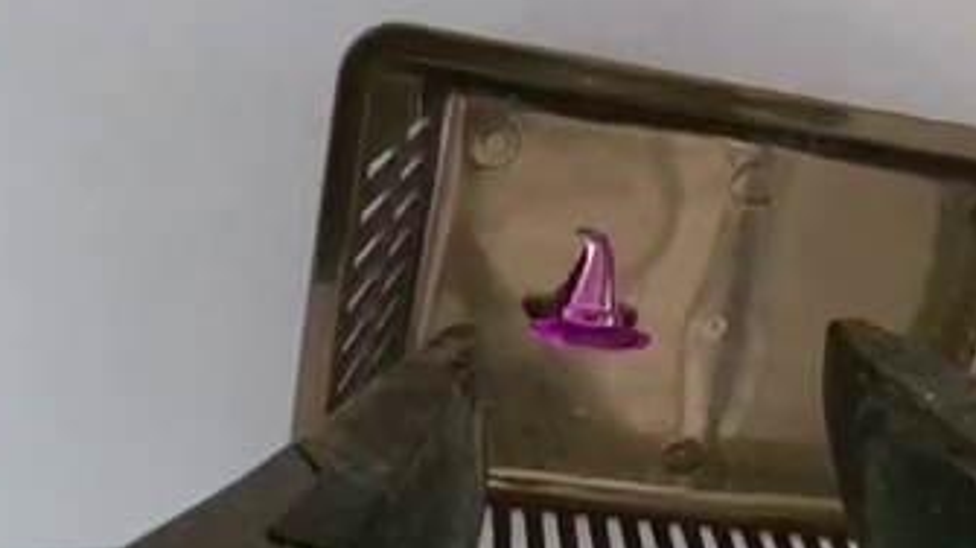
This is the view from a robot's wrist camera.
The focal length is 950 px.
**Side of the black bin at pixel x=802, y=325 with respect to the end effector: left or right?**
right

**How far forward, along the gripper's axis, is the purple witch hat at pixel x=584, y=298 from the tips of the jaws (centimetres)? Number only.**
7.0

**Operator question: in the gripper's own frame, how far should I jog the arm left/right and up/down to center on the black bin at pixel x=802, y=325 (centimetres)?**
3.7 right, then 3.1 down

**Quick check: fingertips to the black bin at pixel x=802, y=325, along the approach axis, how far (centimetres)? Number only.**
7.8

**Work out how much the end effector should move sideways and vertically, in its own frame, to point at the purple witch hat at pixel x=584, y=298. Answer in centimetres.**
0.7 left, then 2.1 down

